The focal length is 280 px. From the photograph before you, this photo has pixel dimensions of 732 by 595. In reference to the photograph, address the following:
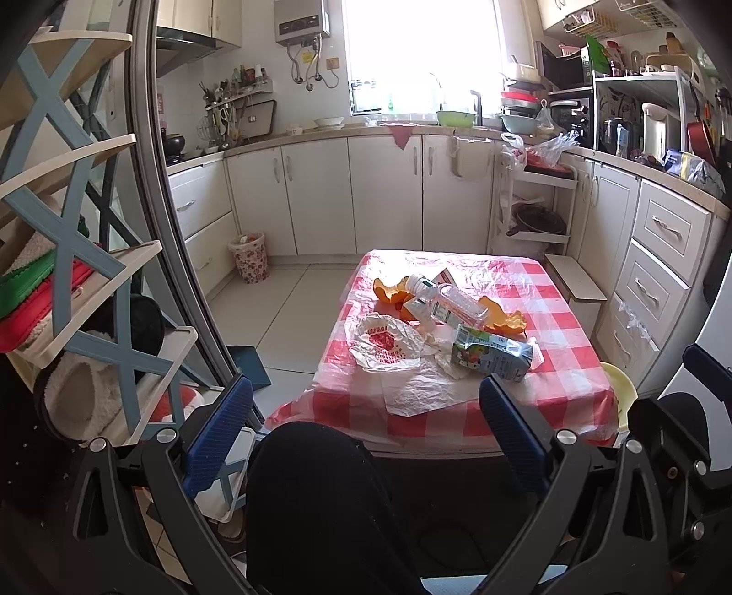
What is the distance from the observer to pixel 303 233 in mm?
1586

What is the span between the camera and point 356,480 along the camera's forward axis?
0.19 m

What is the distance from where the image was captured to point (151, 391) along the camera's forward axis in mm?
297

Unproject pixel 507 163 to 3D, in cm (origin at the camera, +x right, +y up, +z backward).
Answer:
(64.0, 59.8, -104.2)

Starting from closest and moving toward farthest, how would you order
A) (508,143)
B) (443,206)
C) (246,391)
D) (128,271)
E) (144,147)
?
(246,391), (128,271), (144,147), (508,143), (443,206)

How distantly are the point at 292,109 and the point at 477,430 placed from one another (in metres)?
2.09

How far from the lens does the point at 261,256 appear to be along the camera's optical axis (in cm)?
155.0

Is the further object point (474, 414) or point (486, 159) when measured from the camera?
point (486, 159)

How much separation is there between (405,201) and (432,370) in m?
1.16

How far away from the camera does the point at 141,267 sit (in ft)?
1.18

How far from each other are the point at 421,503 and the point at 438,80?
2221 mm

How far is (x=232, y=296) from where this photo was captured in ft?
4.79

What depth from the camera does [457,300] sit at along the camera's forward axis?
1.488ft

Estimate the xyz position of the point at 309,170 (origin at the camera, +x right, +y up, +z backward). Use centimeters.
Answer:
(-29.0, 67.5, -137.1)

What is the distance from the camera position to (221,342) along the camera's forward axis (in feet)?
2.04

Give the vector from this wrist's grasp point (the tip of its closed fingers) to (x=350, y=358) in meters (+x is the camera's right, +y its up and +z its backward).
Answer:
(-0.021, -0.063, -0.315)

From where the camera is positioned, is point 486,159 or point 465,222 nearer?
point 486,159

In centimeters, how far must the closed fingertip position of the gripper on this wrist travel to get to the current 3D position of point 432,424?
28.3

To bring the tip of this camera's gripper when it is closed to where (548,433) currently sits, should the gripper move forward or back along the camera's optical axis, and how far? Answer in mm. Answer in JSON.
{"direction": "back", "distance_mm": 63}

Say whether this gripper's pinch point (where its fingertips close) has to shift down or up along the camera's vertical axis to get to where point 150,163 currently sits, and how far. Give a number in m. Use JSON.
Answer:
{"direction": "up", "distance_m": 0.279}

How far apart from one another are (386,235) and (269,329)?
2.600 ft

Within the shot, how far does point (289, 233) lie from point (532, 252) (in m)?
1.34

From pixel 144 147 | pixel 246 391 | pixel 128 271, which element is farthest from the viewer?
pixel 144 147

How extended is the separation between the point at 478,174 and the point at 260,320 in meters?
1.24

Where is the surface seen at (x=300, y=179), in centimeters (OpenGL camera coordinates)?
(-34.2, 63.8, -140.4)

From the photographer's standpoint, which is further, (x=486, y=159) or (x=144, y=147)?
(x=486, y=159)

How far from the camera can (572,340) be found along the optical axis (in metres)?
0.42
